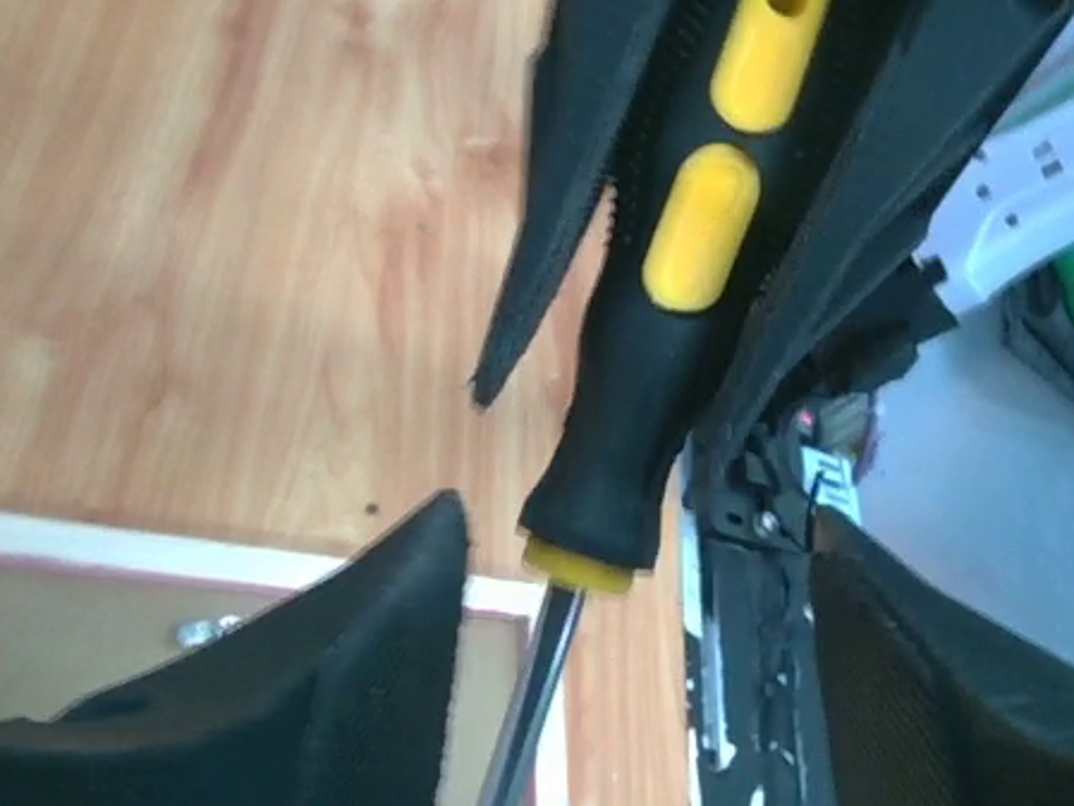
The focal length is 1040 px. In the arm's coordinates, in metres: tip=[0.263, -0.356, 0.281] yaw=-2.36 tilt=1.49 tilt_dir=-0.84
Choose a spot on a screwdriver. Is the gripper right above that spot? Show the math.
Screwdriver: at (714, 163)
Where the gripper would land: (633, 512)
Gap right in the picture ~ -0.010 m, after correcting for the viewing angle (in raw pixels, the point is right of the landing spot)
Gap up in the picture ~ 0.034 m
Picture right, in the arm's axes = (cos(yaw), sin(yaw)) = (cos(-2.36), sin(-2.36)) = (-0.710, -0.704)
Picture up, in the arm's axes = (-sin(yaw), cos(yaw)) = (0.704, -0.710)
Move = gap right * picture right + gap up * picture up = -0.010 * (-0.710, -0.704) + 0.034 * (0.704, -0.710) = (0.031, -0.017) m
Target = tip + move = (0.263, -0.356) + (0.031, -0.017) = (0.294, -0.373) m
Distance to move = sqrt(0.031**2 + (-0.017)**2) = 0.035 m
Lined up (within 0.02 m)? 0.035 >= 0.02, so no
